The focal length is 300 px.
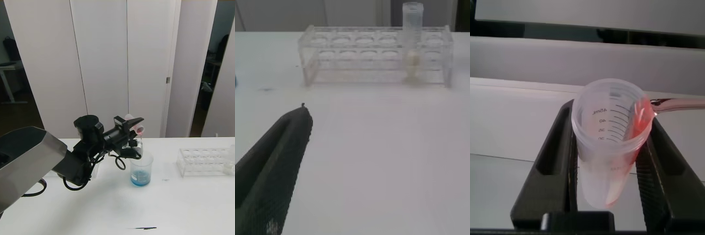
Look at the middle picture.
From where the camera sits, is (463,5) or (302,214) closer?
(302,214)

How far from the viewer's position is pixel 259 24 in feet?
4.894

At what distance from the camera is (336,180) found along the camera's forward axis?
1.088 ft

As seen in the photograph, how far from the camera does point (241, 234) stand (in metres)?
0.076

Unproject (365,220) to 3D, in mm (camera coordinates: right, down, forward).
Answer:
(12, 100, 285)

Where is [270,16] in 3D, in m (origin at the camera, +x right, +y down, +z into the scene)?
(-0.368, -0.458, 1.463)

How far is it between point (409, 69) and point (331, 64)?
4.97 inches

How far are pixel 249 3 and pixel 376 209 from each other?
1383 mm

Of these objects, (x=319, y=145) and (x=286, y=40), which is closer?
(x=319, y=145)

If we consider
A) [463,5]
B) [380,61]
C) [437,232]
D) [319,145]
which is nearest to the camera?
[437,232]

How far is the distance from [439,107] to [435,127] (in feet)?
0.160

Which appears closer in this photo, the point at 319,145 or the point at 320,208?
the point at 320,208

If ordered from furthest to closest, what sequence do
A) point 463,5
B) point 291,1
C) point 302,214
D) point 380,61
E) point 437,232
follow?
point 463,5
point 291,1
point 380,61
point 302,214
point 437,232

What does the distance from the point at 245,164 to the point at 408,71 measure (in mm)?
408

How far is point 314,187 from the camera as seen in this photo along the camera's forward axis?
32.7 cm

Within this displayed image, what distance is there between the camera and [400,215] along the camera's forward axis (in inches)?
11.17

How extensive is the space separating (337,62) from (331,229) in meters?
0.288

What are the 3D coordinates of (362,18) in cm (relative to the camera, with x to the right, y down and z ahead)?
(4.5, -38.5, 119.6)

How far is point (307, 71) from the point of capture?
1.635ft

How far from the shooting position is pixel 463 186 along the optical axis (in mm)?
301

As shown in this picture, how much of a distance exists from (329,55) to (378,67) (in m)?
0.083

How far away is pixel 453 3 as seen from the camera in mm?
1134

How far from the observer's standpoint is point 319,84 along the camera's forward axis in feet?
1.657
